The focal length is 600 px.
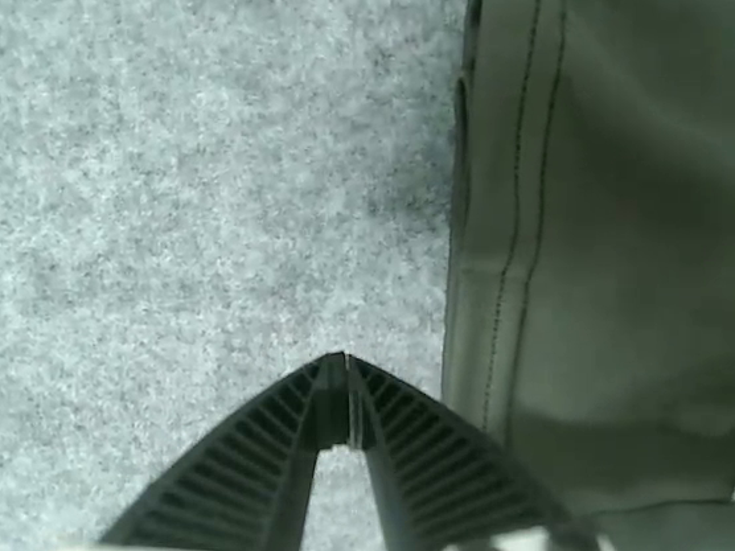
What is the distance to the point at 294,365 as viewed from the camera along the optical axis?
17.7 centimetres

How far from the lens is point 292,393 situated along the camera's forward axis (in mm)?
116

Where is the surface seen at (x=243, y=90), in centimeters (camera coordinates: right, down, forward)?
(-3.3, -4.9, 16.0)

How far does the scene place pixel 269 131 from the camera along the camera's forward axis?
0.531ft

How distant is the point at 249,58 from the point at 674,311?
0.14 m

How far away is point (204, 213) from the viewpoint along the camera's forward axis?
16.7 cm

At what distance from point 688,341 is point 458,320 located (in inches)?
2.55

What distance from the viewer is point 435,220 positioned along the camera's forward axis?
0.541 ft

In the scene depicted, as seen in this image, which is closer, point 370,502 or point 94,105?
point 94,105

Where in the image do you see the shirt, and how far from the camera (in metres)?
(635, 214), 0.158 metres

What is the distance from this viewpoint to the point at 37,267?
17.5 centimetres

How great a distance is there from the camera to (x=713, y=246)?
6.29 inches

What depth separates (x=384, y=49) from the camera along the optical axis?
0.16m

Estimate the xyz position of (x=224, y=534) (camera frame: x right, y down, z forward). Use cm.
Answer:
(-2.0, 3.5, 8.3)

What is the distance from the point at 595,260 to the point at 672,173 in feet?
0.10

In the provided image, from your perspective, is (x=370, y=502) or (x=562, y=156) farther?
(x=370, y=502)

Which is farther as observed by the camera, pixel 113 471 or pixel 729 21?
pixel 113 471
